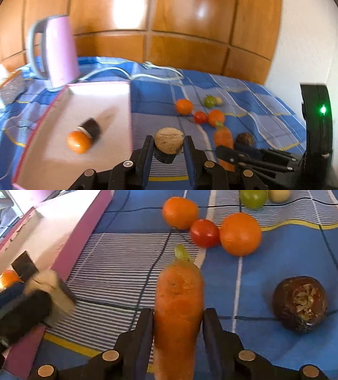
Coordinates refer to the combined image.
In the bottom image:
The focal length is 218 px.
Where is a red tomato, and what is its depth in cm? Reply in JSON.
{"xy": [204, 232], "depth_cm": 20.4}
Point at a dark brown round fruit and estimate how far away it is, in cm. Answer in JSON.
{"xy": [300, 304], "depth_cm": 12.3}
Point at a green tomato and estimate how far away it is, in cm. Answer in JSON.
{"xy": [253, 195], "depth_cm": 23.1}
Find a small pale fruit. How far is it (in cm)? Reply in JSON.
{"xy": [280, 192], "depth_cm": 23.3}
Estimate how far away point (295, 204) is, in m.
0.229
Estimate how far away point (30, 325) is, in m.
0.094
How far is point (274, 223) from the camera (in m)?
0.218
